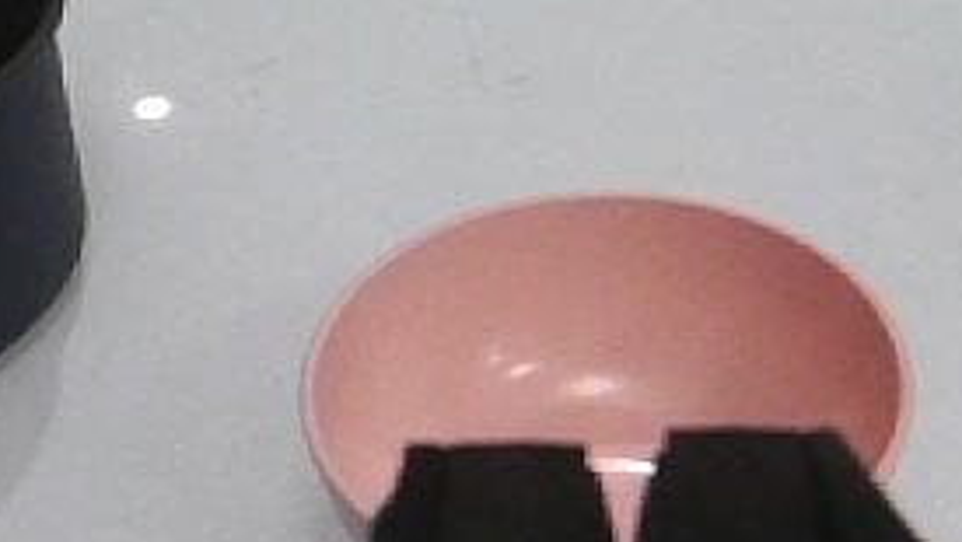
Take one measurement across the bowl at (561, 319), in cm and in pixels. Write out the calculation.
Real span ≈ 13.3 cm
Edges: (311, 351), (909, 388)
Apparent span = √((909 − 311)² + (388 − 351)²) = 599 px
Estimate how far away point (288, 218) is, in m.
0.529
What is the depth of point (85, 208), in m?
0.512
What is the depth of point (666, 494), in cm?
10.6
